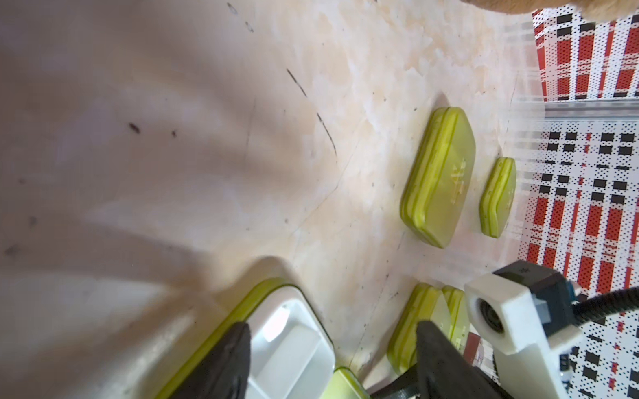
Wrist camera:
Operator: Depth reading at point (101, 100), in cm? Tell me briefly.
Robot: Measured from the camera, point (101, 100) is 7.5cm away.
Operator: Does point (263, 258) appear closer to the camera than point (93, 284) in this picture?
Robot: No.
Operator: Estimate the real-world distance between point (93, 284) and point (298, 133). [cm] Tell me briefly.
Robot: The straight-line distance between point (93, 284) and point (298, 133) is 8.5cm.
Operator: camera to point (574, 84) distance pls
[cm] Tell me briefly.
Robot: By my estimate, point (574, 84) is 60.5cm from the camera.
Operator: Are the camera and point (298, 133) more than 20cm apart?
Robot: No.
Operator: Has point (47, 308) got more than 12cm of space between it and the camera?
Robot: No.
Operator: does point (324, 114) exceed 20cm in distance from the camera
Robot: No.
